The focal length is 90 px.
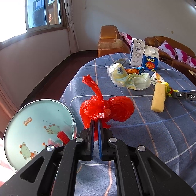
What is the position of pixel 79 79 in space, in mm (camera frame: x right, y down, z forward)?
(-59, -60, 292)

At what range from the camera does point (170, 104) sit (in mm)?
212

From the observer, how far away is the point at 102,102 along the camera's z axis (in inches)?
4.87

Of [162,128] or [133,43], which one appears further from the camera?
[133,43]

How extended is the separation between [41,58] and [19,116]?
141.9 centimetres

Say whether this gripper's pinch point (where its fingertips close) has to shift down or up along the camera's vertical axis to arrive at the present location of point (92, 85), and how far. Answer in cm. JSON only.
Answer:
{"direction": "up", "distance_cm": 5.4}

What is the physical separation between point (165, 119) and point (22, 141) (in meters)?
0.422

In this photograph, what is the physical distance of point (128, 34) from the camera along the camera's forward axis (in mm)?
2021

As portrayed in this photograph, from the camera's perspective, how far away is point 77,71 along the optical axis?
174.4cm

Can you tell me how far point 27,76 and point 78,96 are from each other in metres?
1.234

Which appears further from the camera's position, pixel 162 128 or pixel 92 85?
pixel 162 128

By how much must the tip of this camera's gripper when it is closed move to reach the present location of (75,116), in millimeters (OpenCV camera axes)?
(-48, 7, 79)

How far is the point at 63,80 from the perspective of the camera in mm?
1522

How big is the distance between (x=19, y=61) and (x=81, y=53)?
1.974 metres

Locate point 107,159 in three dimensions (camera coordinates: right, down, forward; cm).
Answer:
(0.8, 5.1, 6.4)

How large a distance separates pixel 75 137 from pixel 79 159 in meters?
0.107

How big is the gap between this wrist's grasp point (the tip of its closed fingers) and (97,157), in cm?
8.3

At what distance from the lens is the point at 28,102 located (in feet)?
3.426

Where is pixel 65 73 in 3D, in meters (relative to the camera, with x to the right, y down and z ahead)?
(-0.624, -0.476, 1.695)

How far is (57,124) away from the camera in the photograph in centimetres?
30.9

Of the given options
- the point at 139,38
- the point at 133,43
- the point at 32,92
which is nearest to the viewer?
the point at 133,43

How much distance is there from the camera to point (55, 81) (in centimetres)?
150.6

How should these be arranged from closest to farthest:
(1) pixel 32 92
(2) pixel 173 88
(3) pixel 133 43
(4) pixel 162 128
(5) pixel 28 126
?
(4) pixel 162 128 → (5) pixel 28 126 → (2) pixel 173 88 → (3) pixel 133 43 → (1) pixel 32 92

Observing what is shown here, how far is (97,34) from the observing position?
2.132m

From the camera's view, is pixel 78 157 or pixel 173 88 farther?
pixel 173 88

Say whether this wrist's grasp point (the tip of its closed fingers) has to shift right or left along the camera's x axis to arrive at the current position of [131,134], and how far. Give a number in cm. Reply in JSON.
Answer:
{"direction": "right", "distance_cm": 6.4}

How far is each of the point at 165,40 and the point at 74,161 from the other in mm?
2890
